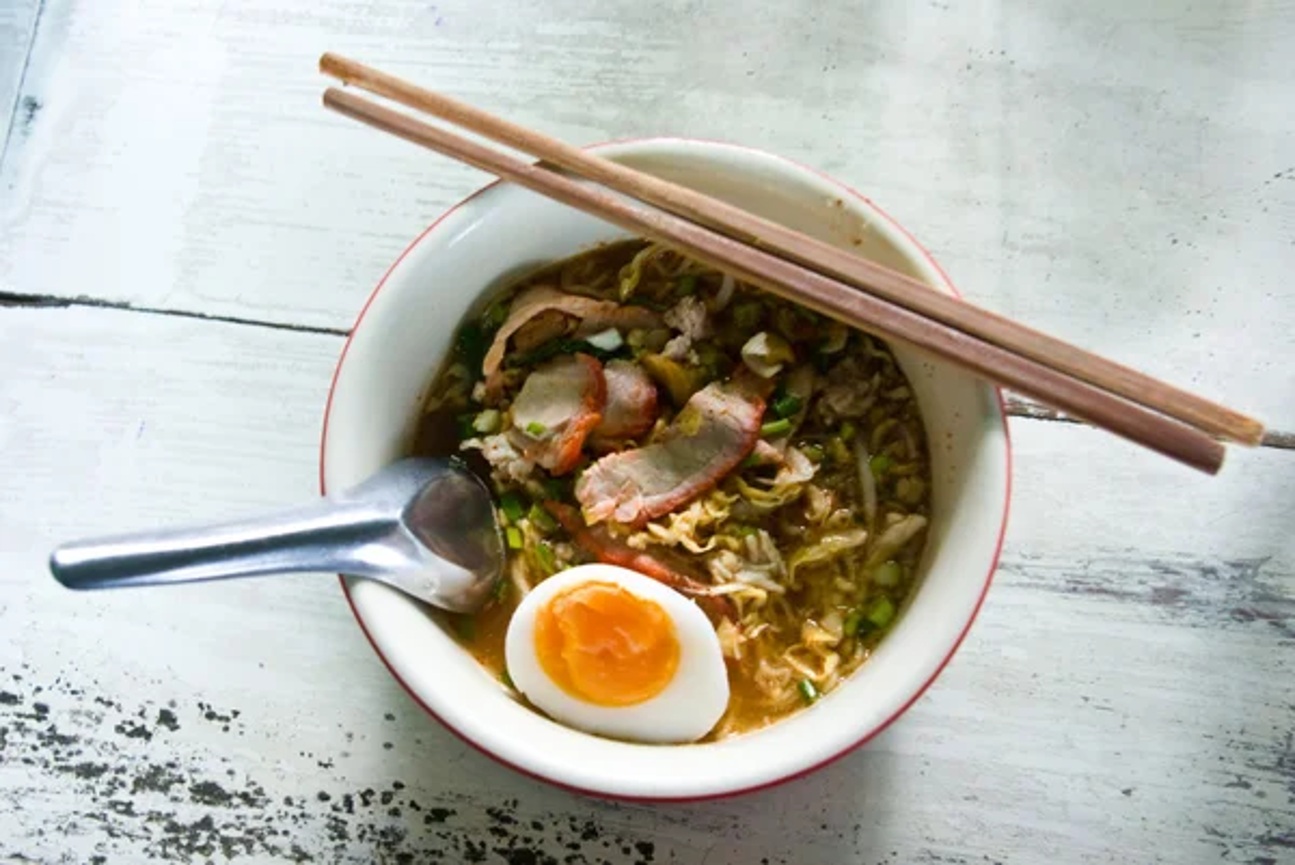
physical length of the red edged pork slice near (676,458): 5.2 centimeters.
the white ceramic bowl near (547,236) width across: 15.7 centimeters.
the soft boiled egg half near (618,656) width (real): 3.9 centimeters.
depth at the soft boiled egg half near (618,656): 41.9 centimeters.
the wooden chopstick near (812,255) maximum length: 22.5 centimeters.
